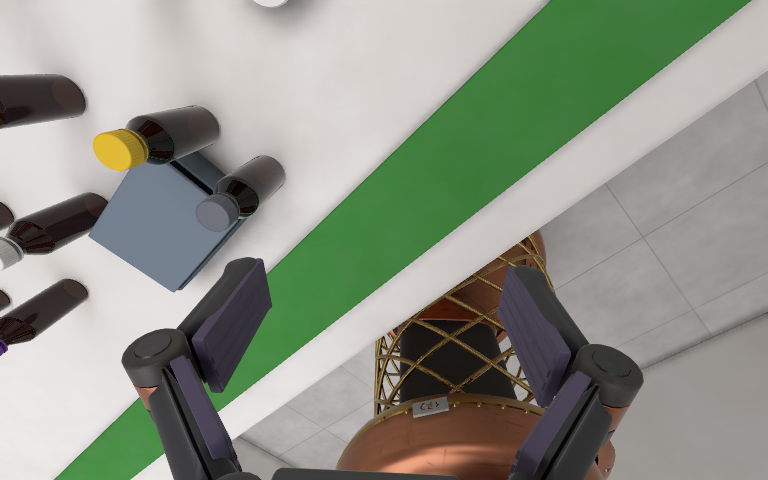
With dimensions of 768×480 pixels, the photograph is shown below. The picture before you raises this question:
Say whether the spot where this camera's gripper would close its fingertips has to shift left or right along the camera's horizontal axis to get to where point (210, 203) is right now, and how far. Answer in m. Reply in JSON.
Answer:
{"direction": "left", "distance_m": 0.106}

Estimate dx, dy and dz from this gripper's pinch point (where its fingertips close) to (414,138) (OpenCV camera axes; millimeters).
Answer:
(25, -100, 126)

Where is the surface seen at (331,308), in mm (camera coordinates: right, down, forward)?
(-56, 74, 349)

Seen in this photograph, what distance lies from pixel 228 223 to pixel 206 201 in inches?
0.70

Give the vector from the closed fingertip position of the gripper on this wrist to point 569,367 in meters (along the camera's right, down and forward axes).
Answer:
(0.055, 0.019, -0.039)

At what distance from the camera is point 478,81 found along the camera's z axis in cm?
23.9

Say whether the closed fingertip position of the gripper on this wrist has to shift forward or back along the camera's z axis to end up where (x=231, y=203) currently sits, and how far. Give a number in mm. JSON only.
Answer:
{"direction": "forward", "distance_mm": 72}

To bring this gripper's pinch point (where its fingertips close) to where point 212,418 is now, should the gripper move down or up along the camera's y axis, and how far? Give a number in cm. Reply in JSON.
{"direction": "down", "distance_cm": 2.1}

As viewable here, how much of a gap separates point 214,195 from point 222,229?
2.2 centimetres

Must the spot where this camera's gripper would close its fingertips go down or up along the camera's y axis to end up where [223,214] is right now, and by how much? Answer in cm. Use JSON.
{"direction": "up", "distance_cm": 3.5}

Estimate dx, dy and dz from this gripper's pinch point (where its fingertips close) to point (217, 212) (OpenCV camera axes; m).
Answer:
(-0.103, -0.036, 0.065)

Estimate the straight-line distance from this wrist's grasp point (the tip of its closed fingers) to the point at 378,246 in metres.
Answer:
0.175

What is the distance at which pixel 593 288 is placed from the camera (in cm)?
115.7

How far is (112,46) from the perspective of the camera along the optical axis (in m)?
0.245

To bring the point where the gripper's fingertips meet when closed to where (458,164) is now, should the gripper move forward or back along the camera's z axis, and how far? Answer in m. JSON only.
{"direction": "forward", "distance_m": 0.134}

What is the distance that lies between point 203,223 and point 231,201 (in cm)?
2.2

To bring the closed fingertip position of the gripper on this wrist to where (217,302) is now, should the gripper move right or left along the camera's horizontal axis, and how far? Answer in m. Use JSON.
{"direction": "left", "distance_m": 0.054}

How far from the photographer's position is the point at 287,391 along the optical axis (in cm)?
42.6

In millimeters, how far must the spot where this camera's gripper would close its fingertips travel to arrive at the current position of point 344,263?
190

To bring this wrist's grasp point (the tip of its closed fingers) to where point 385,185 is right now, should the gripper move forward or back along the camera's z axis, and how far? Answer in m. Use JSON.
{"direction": "forward", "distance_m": 0.145}
